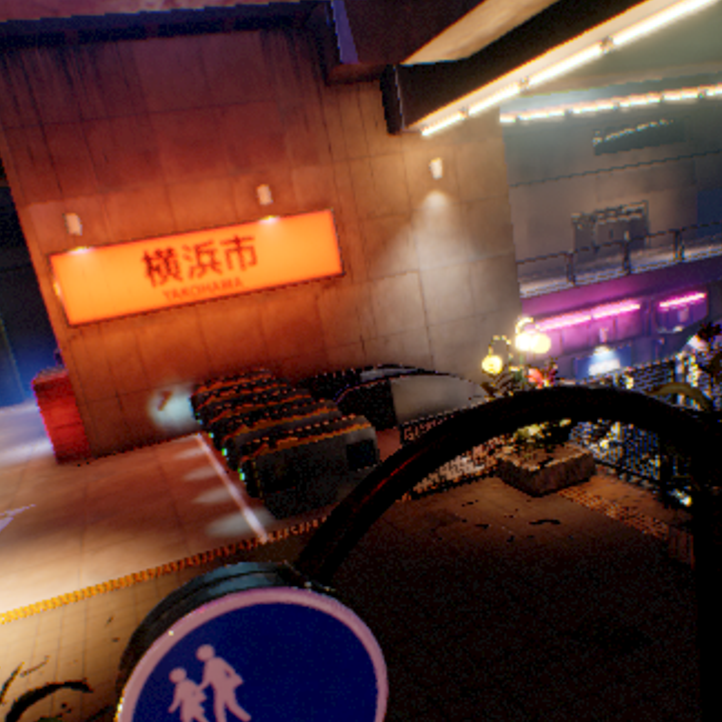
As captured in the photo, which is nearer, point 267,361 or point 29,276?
point 267,361

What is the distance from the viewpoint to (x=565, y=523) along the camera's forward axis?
28.8ft

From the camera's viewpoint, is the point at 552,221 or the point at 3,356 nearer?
the point at 3,356

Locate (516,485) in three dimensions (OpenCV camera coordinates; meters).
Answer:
(2.26, 1.84, 10.08)

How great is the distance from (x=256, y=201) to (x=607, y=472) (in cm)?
1074

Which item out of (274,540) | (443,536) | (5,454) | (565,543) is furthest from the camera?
(5,454)

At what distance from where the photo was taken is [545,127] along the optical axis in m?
48.7

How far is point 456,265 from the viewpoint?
65.8ft

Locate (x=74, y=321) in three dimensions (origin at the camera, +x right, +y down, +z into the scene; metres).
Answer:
(-6.54, -0.79, 16.81)

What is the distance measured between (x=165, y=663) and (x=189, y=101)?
17.8 m

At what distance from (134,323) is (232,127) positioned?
203 inches

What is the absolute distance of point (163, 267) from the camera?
17.4 meters

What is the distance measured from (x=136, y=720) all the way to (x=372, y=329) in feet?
59.7

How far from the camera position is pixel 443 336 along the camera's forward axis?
20.1m

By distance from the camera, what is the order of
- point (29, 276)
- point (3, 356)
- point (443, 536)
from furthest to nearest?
point (29, 276)
point (3, 356)
point (443, 536)

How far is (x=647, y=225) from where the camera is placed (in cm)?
5219

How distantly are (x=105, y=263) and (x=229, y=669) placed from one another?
1678 cm

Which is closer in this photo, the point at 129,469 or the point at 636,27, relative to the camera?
the point at 636,27

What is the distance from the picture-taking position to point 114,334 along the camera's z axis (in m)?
17.3

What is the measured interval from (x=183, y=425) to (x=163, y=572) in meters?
8.69

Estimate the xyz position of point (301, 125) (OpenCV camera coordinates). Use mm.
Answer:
(-1432, -5562, 18373)

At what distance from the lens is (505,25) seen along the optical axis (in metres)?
12.7

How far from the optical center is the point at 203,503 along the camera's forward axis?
1230cm
